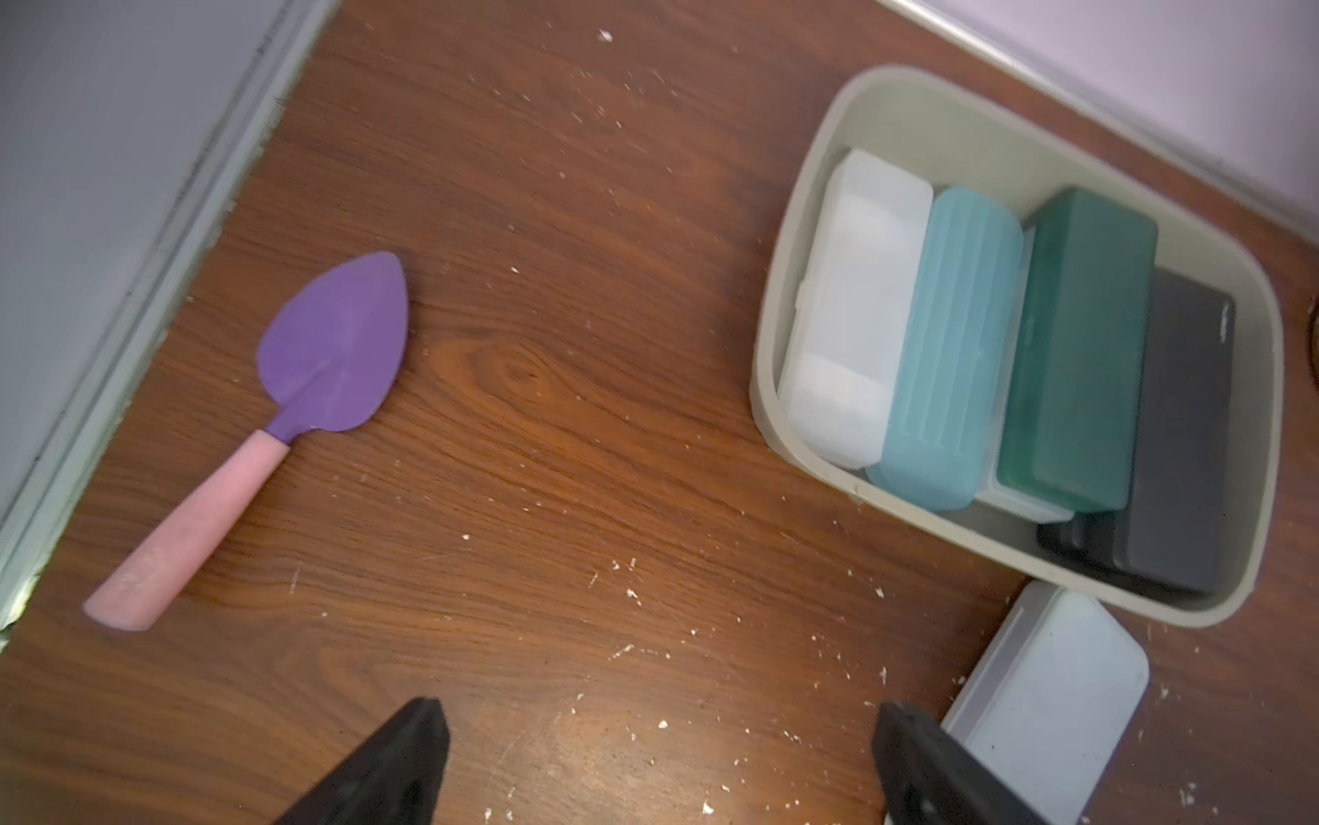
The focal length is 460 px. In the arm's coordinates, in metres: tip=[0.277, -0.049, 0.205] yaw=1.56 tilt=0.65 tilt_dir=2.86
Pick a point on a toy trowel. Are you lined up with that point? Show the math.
Toy trowel: pixel (332, 349)
Going straight down, the gripper lands at: (596, 575)
Error right in the image ≈ -0.155 m
Error up in the image ≈ 0.123 m
Image right, in the arm's axes = (cos(yaw), sin(yaw)) = (cos(1.56), sin(1.56)) = (0.011, 1.000)
Image up, in the arm's axes = (-sin(yaw), cos(yaw)) = (-1.000, 0.011)
Move = error right × image right + error up × image up = -0.155 × (0.011, 1.000) + 0.123 × (-1.000, 0.011) = (-0.125, -0.154) m
Target = tip + move = (0.277, -0.049) + (-0.125, -0.154) = (0.152, -0.203) m
Length of the move = √((-0.125)² + (-0.154)²) = 0.198 m
Lined up (within 0.02 m)? 0.198 ≥ 0.02, so no
